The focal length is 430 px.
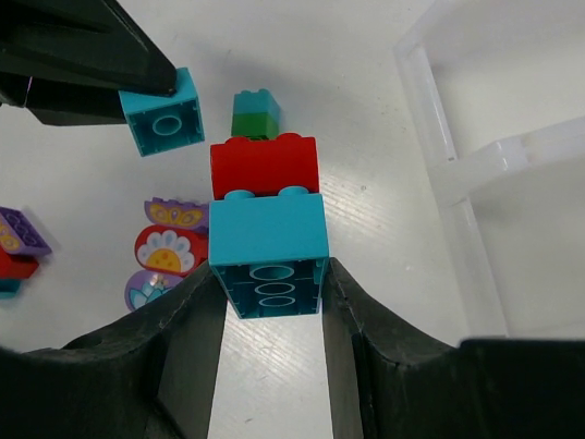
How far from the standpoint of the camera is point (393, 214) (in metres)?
0.343

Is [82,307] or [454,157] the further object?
[82,307]

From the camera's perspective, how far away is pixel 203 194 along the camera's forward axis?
38.9 centimetres

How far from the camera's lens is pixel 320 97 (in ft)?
1.233

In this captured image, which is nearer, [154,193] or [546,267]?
[546,267]

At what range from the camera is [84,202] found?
0.422 metres

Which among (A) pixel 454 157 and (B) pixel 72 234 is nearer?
(A) pixel 454 157

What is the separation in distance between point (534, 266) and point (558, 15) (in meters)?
0.192

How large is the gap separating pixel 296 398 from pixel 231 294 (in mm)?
232

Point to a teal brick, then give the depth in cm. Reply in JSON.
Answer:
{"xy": [266, 253], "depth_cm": 11.3}

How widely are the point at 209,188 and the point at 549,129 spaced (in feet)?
0.877

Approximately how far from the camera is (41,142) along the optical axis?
1.474ft

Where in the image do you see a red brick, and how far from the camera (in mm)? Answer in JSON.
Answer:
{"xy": [264, 163], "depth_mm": 127}

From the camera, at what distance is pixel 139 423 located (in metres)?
0.065

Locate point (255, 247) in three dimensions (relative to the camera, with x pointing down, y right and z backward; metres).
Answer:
(0.007, -0.010, -0.114)

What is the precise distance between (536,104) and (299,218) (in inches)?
11.56

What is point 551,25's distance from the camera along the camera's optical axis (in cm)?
33.1

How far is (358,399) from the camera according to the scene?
6.3 centimetres

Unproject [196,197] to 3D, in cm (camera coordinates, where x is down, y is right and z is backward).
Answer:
(-2.0, -8.8, -39.1)
